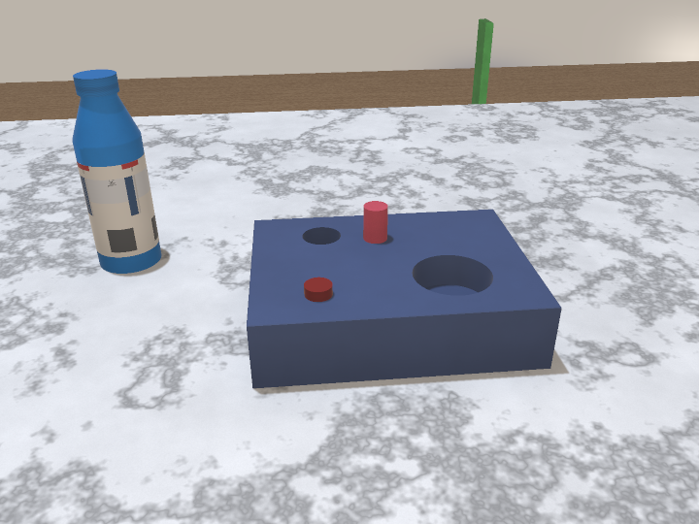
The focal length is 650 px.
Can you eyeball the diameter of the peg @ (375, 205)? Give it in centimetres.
about 1.7 cm
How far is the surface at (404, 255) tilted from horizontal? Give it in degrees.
about 0°
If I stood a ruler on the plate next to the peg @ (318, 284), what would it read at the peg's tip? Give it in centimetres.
about 0.7 cm
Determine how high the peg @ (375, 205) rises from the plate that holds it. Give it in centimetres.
about 2.6 cm
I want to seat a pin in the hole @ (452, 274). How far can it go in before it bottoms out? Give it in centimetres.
about 2.4 cm
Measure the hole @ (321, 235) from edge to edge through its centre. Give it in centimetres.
about 2.8 cm
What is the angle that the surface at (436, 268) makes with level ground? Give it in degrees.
about 90°
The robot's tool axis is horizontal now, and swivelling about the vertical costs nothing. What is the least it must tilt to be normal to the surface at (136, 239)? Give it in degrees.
about 0°
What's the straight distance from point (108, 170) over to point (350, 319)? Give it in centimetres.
about 22.9 cm
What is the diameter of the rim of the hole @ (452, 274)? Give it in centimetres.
about 5.3 cm
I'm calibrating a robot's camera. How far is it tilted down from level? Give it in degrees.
about 29°
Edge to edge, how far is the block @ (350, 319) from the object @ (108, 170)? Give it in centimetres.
about 8.8 cm
